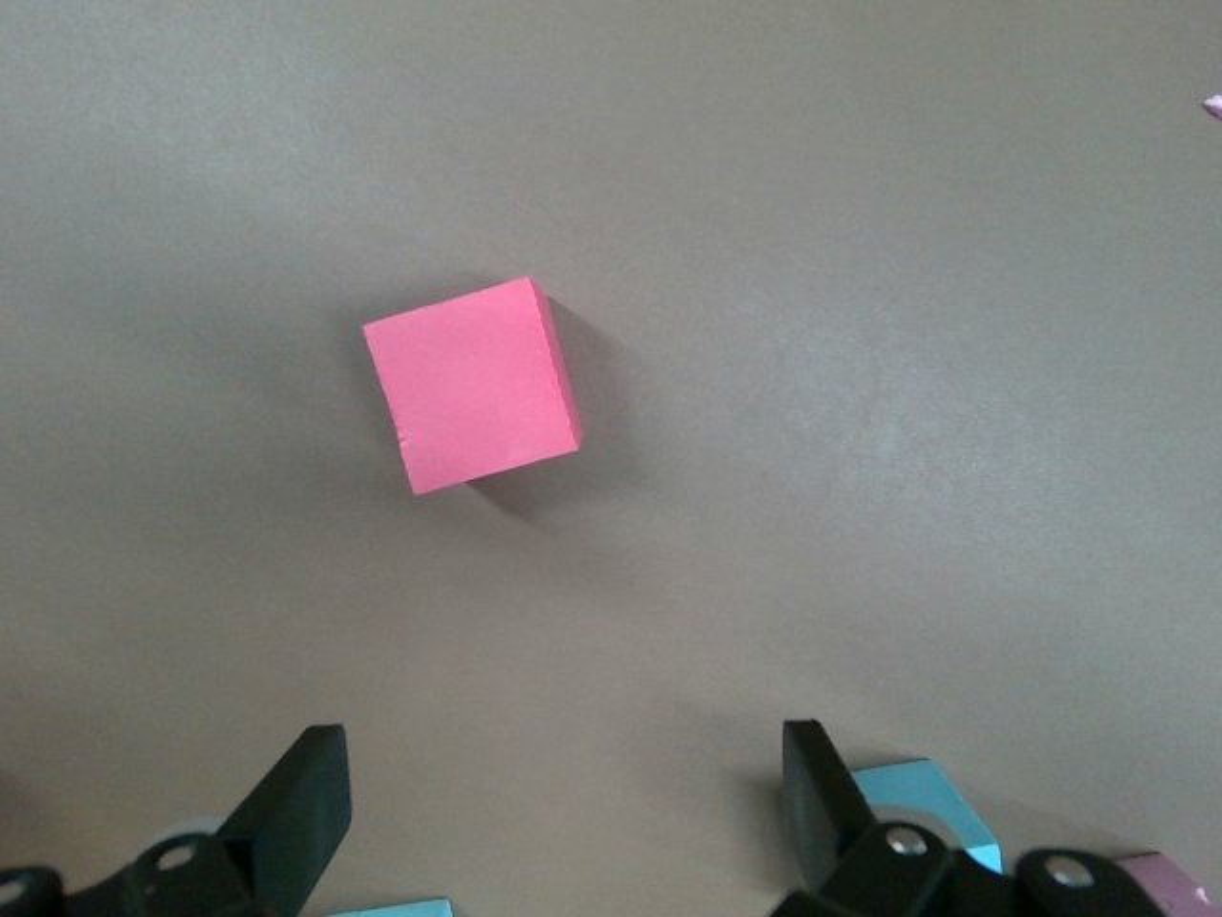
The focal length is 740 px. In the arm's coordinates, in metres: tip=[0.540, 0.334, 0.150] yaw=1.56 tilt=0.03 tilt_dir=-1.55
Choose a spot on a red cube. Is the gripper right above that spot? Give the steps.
Red cube: pixel (472, 383)
Going straight down, the gripper lands at: (596, 559)
Error right in the image ≈ -0.038 m
Error up in the image ≈ 0.077 m
Image right, in the arm's axes = (cos(yaw), sin(yaw)) = (cos(1.56), sin(1.56)) = (0.011, 1.000)
Image up, in the arm's axes = (-sin(yaw), cos(yaw)) = (-1.000, 0.011)
Move = error right × image right + error up × image up = -0.038 × (0.011, 1.000) + 0.077 × (-1.000, 0.011) = (-0.077, -0.037) m
New position = tip + move = (0.540, 0.334) + (-0.077, -0.037) = (0.463, 0.297) m
Length of the move = √((-0.077)² + (-0.037)²) = 0.085 m
Lined up (within 0.02 m)? 0.085 ≥ 0.02, so no
